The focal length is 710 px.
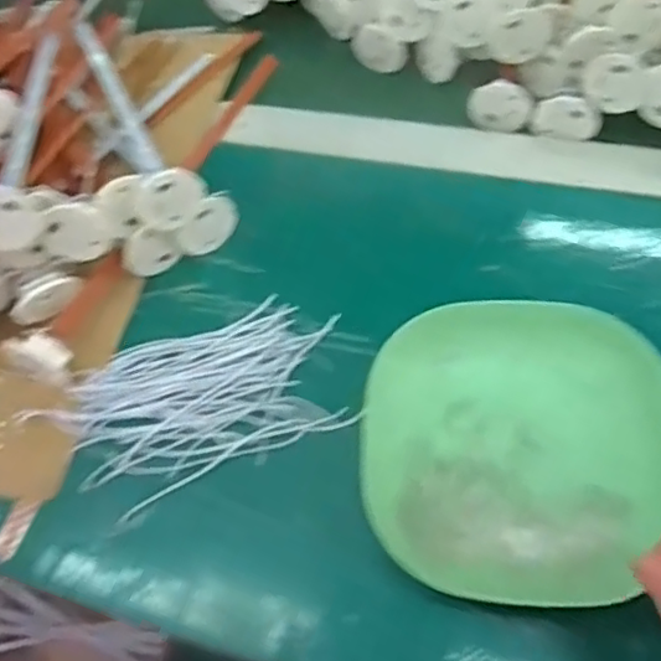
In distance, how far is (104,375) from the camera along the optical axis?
15.82 inches

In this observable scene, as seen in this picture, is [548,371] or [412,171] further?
[412,171]

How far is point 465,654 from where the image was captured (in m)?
0.33

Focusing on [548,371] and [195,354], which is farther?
[195,354]

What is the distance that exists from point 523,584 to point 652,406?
3.98 inches

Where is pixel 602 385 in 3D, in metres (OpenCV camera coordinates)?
(0.131, 0.026, 0.344)

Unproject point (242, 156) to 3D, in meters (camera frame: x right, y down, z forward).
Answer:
(-0.061, -0.120, 0.479)

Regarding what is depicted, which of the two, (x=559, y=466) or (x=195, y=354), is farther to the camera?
(x=195, y=354)

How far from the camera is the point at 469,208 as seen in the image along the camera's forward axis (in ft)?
1.47

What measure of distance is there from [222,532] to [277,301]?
0.13 meters

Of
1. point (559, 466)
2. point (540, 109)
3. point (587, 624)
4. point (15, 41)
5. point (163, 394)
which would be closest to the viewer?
point (587, 624)

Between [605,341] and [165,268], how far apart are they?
25.6cm

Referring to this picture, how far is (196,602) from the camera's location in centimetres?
35.2

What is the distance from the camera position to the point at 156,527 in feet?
1.19

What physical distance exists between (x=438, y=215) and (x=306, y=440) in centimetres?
17.1

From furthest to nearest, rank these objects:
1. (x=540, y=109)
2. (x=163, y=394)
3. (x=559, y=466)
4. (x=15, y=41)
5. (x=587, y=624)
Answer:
(x=15, y=41)
(x=540, y=109)
(x=163, y=394)
(x=559, y=466)
(x=587, y=624)

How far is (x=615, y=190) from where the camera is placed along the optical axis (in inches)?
17.64

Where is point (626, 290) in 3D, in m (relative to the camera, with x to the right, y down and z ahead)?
(0.168, -0.023, 0.403)

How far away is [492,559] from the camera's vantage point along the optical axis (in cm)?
32.9

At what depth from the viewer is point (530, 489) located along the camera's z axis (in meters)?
0.34

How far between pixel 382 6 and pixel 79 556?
1.330 ft

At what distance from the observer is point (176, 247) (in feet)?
1.40

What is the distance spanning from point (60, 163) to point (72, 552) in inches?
9.78
